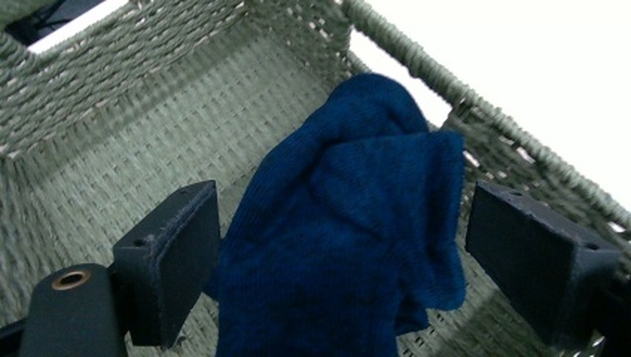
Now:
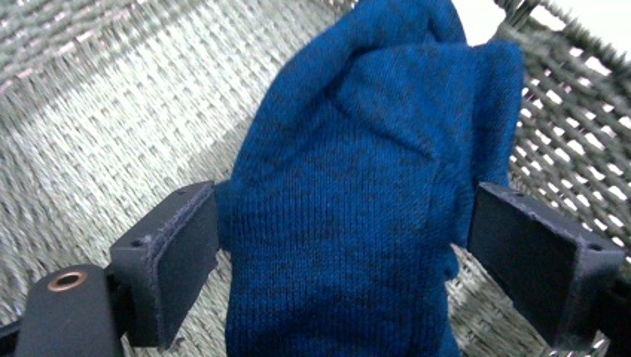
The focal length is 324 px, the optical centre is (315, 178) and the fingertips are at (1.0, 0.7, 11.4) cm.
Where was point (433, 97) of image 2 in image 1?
[388, 183]
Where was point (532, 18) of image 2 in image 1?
[472, 112]
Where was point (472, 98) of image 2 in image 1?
[423, 181]
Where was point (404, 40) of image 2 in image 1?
[365, 133]
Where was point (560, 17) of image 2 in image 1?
[489, 117]
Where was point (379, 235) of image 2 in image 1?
[337, 305]
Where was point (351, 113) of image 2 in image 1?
[319, 199]
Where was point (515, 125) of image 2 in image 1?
[458, 205]
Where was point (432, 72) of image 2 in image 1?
[387, 161]
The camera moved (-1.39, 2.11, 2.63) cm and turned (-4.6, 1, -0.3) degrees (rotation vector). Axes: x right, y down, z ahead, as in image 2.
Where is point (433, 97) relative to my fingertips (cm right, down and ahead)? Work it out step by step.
In image 1: (388, 183)
Lens distortion: small
Corrected for the turn = (388, 183) rotated by (4.6, -1, 0.3) degrees = (382, 157)
Shift in y = 157 - 97 = 60 px
Pixels from centre = 157 - 178 = -21 px
Depth = (focal length · move down - pixels from centre · move ahead) / shift = (324 · 2.11 - (-21) · 2.63) / 60 = (683.64 - (-55.23)) / 60 = 738.87 / 60 = 12.3 cm
Right of the camera = (x - centre x) · depth / focal length = (433 - 315) · 12.3 / 324 = 4.5 cm
Down from the camera = (y - centre y) · depth / focal length = (97 - 178) · 12.3 / 324 = -3.1 cm
From the fingertips = (right, down, depth) - fingertips = (4.5, -3.1, 12.3) - (1.0, 0.7, 11.4) = (3.5, -3.8, 0.9) cm
Between the fingers? no
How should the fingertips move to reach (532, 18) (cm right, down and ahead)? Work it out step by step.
In image 1: (472, 112)
Lens distortion: small
Corrected for the turn = (472, 112) rotated by (4.6, -1, 0.3) degrees = (468, 86)
Shift in y = 86 - 18 = 68 px
Pixels from centre = 86 - 178 = -92 px
Depth = (focal length · move down - pixels from centre · move ahead) / shift = (324 · 2.11 - (-92) · 2.63) / 68 = (683.64 - (-241.96)) / 68 = 925.6 / 68 = 13.6 cm
Right of the camera = (x - centre x) · depth / focal length = (532 - 315) · 13.6 / 324 = 9.1 cm
Down from the camera = (y - centre y) · depth / focal length = (18 - 178) · 13.6 / 324 = -6.7 cm
From the fingertips = (right, down, depth) - fingertips = (9.1, -6.7, 13.6) - (1.0, 0.7, 11.4) = (8.1, -7.4, 2.2) cm
Between the fingers? no
